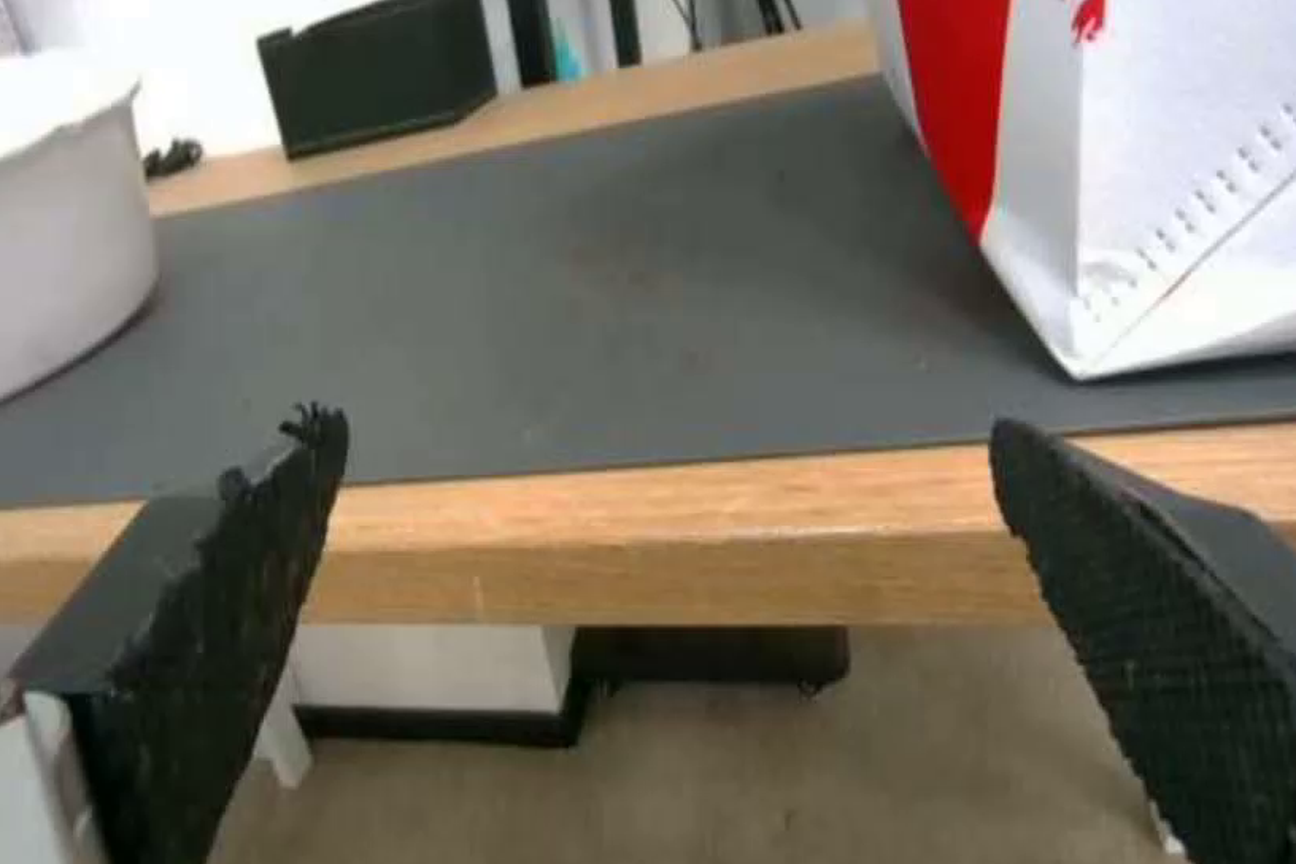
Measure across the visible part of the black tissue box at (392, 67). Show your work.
Actual size ≈ 22.4 cm
Endpoints: (272, 98), (486, 43)
Size in the image = √((486 − 272)² + (98 − 43)²) = 221 px
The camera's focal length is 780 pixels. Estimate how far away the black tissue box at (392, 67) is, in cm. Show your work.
Depth = focal length × actual size ÷ size in the image = 780 × 22.4 ÷ 221 = 79.1 cm
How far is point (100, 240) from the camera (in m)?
0.46
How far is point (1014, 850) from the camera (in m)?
0.96
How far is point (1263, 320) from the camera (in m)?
0.21
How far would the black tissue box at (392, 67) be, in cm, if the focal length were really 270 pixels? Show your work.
Depth = focal length × actual size ÷ size in the image = 270 × 22.4 ÷ 221 = 27.4 cm
